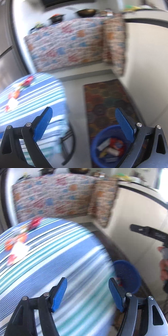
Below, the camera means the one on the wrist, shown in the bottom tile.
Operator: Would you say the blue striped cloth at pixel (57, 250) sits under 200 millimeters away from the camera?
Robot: No.
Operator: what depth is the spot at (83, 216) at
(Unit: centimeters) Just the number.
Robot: 104.3
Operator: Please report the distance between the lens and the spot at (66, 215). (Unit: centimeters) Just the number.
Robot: 92.7
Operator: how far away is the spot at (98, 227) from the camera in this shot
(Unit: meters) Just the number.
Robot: 1.071
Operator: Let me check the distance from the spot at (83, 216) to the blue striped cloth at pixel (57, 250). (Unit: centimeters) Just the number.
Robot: 95.2
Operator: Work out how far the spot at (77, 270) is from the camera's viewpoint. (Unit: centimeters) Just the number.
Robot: 20.1
